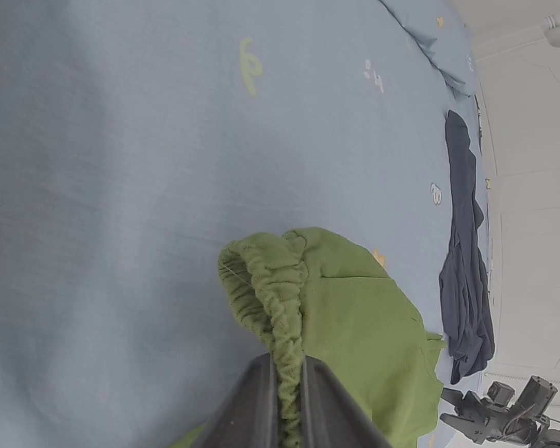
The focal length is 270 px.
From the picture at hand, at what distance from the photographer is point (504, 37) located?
2.489ft

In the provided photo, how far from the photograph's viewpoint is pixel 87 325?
11.3 cm

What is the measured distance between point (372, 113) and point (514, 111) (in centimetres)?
91.5

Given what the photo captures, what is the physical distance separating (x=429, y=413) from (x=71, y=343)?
0.451 metres

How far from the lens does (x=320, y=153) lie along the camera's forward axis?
0.230 metres

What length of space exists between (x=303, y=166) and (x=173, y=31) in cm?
13.9

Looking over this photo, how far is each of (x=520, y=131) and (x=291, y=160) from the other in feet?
3.347

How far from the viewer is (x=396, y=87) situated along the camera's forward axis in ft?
1.167

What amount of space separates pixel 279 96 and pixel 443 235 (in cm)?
39.1

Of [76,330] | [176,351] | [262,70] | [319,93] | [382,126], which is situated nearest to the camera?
[76,330]

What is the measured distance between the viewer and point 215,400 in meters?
0.151

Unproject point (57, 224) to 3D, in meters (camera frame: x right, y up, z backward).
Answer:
(-0.108, -0.001, -0.108)

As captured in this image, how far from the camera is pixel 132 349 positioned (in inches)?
4.94

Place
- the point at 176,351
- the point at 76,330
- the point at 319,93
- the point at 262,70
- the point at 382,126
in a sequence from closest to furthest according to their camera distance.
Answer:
the point at 76,330, the point at 176,351, the point at 262,70, the point at 319,93, the point at 382,126

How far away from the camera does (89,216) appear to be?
118 millimetres

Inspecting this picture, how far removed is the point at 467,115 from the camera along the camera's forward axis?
2.276ft

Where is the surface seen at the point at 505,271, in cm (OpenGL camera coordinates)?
(73.0, -15.7, -69.7)

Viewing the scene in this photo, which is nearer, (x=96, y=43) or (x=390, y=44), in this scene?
(x=96, y=43)

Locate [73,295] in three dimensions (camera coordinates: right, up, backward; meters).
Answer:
(-0.102, -0.035, -0.110)

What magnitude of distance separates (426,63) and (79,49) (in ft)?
2.103

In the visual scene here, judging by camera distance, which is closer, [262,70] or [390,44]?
[262,70]

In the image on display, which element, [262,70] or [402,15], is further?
[402,15]

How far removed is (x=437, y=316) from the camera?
0.393m
